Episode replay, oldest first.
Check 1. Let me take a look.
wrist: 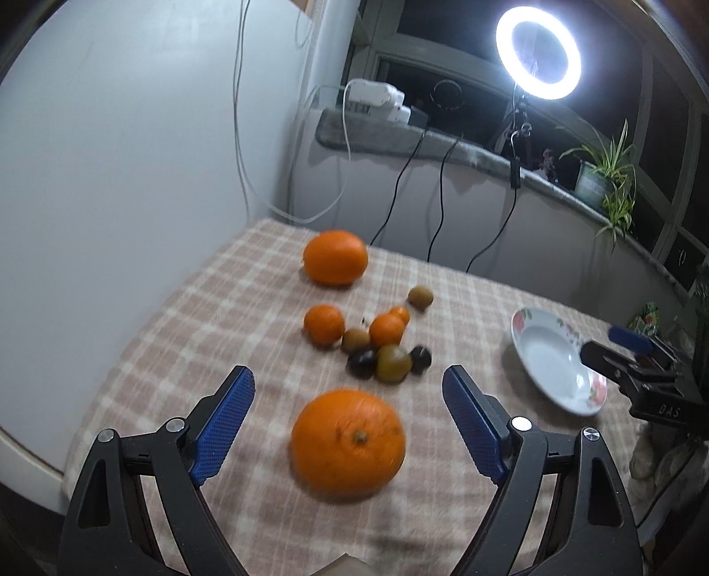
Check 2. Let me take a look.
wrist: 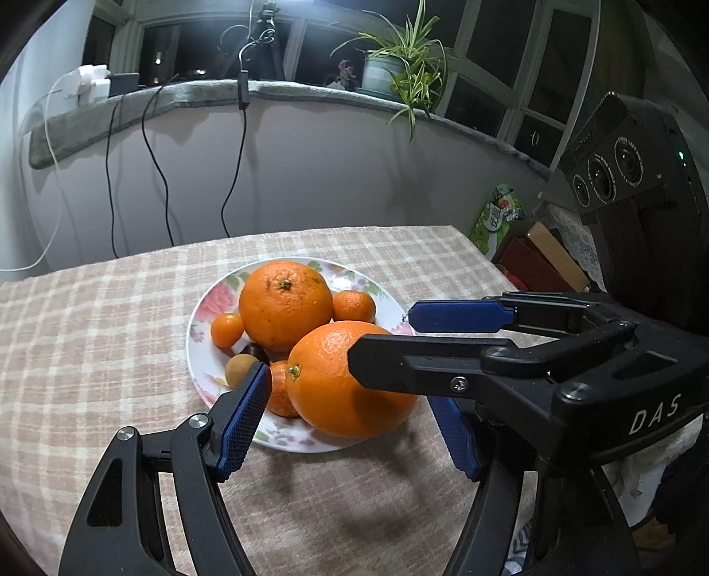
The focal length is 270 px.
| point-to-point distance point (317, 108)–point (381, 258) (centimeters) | 30 |
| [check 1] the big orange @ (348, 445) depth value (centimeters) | 13 |
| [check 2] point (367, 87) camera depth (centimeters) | 48 |
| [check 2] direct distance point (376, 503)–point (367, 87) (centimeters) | 68 |
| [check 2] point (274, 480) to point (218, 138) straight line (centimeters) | 47 |
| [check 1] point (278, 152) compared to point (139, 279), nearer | point (139, 279) |
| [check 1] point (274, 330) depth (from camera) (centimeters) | 26 |
